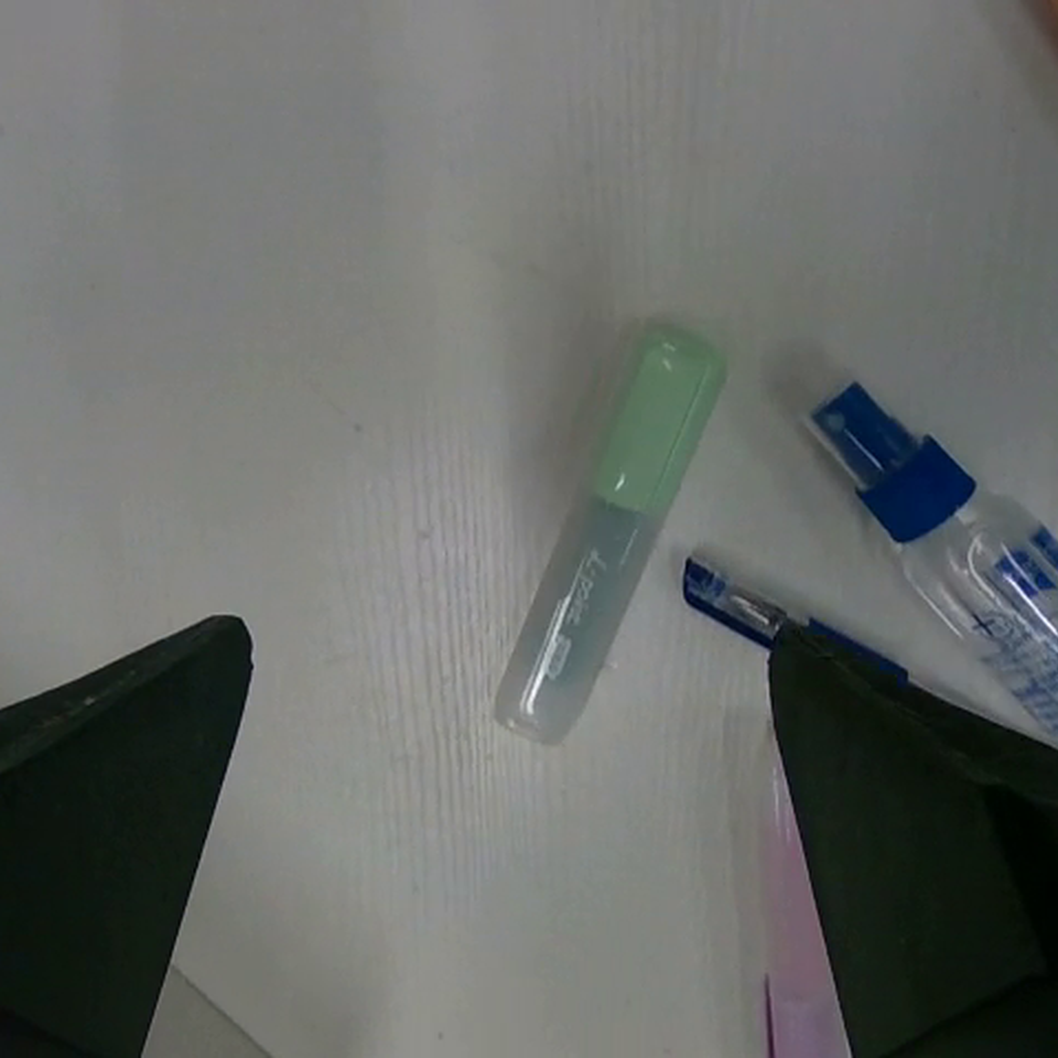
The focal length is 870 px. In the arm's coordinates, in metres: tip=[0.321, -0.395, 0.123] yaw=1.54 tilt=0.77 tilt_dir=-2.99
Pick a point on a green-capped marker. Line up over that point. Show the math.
Green-capped marker: pixel (679, 375)
Spot straight below the gripper: (574, 560)
Offset right in the image ≈ 0.027 m
Offset up in the image ≈ 0.050 m
Image right, in the arm's axes = (cos(yaw), sin(yaw)) = (cos(1.54), sin(1.54)) = (0.031, 1.000)
Image up, in the arm's axes = (-sin(yaw), cos(yaw)) = (-1.000, 0.031)
Move = offset right × image right + offset up × image up = 0.027 × (0.031, 1.000) + 0.050 × (-1.000, 0.031) = (-0.049, 0.029) m
Goal = tip + move = (0.321, -0.395) + (-0.049, 0.029) = (0.272, -0.366) m
Length of the move = √((-0.049)² + 0.029²) = 0.057 m
Lined up before moving (within 0.02 m)? 0.057 ≥ 0.02, so no
